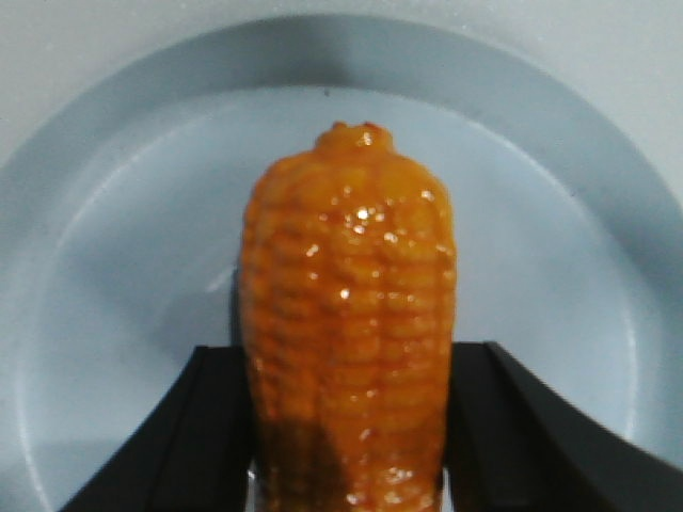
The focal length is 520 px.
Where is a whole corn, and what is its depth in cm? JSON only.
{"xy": [347, 258], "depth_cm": 8.7}
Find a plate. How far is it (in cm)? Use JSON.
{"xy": [124, 196], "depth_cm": 12.4}
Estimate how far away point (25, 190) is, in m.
0.12
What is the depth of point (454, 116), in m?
0.13
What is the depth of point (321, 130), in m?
0.13
